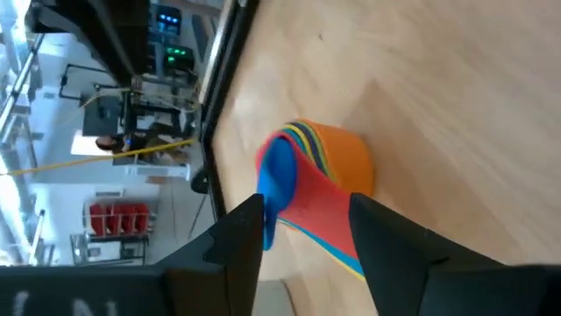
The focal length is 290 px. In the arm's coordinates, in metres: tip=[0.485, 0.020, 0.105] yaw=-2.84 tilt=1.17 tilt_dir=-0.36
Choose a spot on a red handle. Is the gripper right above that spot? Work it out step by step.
Red handle: pixel (320, 206)
Spot straight below the gripper: (468, 216)
Offset right in the picture: about -0.038 m
Offset up in the picture: about 0.007 m
Picture right, in the arm's axes = (cos(yaw), sin(yaw)) = (cos(-2.84), sin(-2.84)) = (-0.955, -0.297)
Picture up, in the arm's axes = (-sin(yaw), cos(yaw)) = (0.297, -0.955)
Move = offset right * picture right + offset up * picture up = -0.038 * (-0.955, -0.297) + 0.007 * (0.297, -0.955) = (0.038, 0.005) m
Target = tip + move = (0.485, 0.020) + (0.038, 0.005) = (0.523, 0.025) m
Length of the move = sqrt(0.038^2 + 0.005^2) = 0.038 m
Lined up (within 0.02 m)? 0.038 >= 0.02, so no
